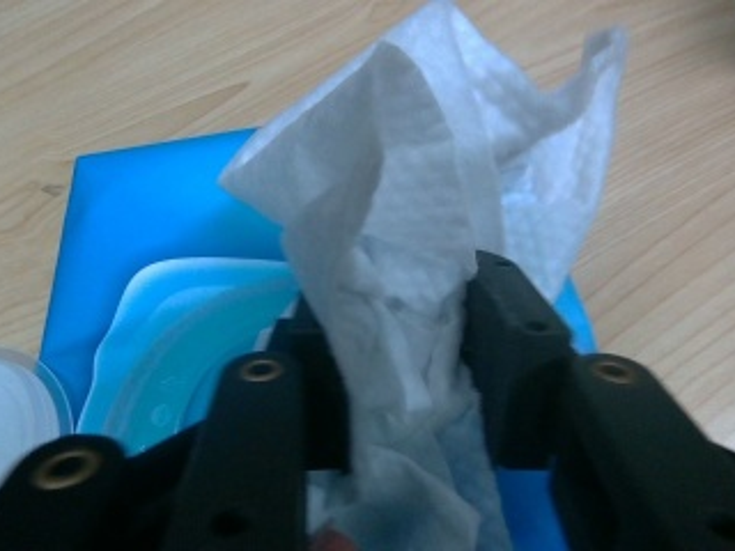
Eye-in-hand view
From the lens, the surface at (407, 462) is about 7.6 cm away.
Looking at the white wipe at (428, 230) and the surface at (552, 26), the camera sits closer to the white wipe at (428, 230).
Of the surface at (639, 354) and the surface at (26, 492), the more distant from the viewpoint is the surface at (639, 354).
